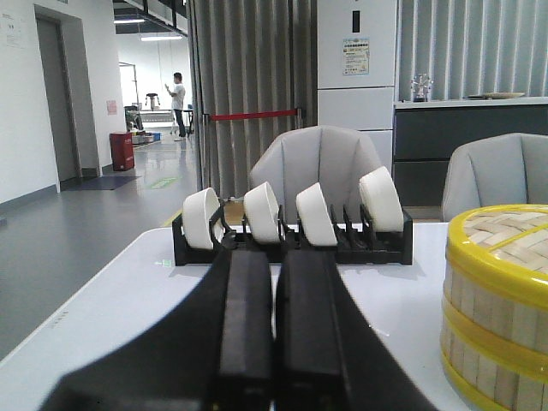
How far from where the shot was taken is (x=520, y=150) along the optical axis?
1092mm

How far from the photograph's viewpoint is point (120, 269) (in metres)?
0.72

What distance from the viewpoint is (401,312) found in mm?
552

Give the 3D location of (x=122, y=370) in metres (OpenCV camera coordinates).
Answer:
(-0.023, 0.028, 0.064)

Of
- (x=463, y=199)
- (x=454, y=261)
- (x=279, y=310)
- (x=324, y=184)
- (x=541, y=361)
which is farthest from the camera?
(x=324, y=184)

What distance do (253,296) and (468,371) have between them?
1.236 feet

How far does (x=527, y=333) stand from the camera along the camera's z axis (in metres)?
0.33

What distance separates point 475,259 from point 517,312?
5.1 centimetres

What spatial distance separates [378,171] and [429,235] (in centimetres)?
20.5

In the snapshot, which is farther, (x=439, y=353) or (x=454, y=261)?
(x=439, y=353)

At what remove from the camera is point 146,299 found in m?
0.61

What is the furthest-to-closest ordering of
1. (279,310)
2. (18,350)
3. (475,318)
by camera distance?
1. (18,350)
2. (475,318)
3. (279,310)

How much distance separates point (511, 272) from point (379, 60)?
2.98m

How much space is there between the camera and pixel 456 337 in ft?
1.31

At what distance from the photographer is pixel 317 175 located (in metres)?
1.57

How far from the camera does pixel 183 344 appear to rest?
0.07 meters

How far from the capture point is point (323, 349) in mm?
75

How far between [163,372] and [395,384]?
3.7 cm

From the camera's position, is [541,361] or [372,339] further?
[541,361]

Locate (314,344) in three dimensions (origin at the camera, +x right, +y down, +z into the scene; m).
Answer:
(0.007, 0.029, 0.076)

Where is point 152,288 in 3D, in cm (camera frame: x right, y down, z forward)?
(-18.6, 15.6, 64.4)

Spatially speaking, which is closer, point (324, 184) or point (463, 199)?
point (463, 199)
